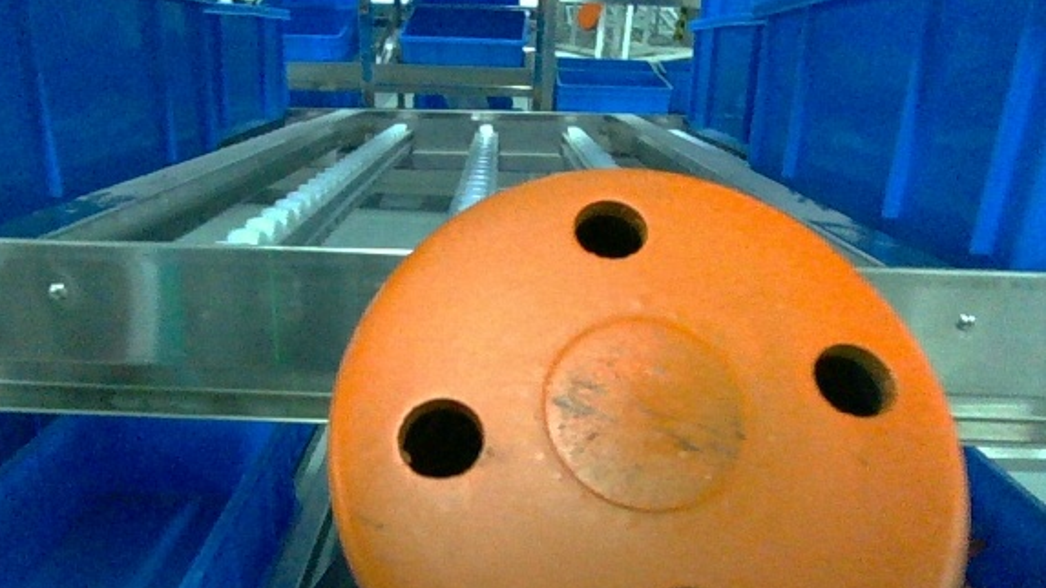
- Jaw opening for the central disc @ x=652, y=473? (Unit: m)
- 0.02 m
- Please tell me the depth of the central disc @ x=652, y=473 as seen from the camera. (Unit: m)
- 0.07 m
